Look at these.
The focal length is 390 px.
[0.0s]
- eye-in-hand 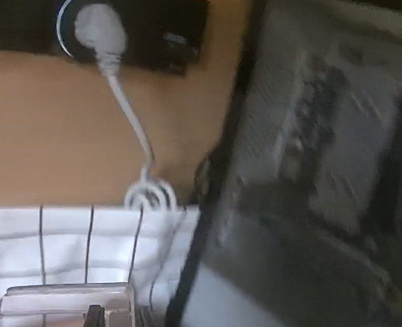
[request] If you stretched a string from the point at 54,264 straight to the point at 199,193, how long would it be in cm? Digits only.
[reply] 16.1
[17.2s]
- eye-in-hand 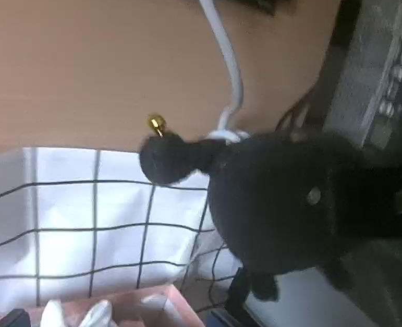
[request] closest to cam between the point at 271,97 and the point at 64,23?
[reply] point at 64,23
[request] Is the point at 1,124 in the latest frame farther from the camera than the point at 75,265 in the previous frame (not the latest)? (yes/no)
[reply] no
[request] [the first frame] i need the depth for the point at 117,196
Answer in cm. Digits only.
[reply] 37.0
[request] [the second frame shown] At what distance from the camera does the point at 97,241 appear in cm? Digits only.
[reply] 27.5
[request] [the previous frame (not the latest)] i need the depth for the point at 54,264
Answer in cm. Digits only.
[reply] 31.5
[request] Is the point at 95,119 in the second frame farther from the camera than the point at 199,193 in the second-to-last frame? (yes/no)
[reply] no
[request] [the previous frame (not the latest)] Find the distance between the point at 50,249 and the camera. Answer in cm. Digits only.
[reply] 31.0
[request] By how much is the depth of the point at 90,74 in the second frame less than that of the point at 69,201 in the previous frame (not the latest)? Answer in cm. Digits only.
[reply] 5.2
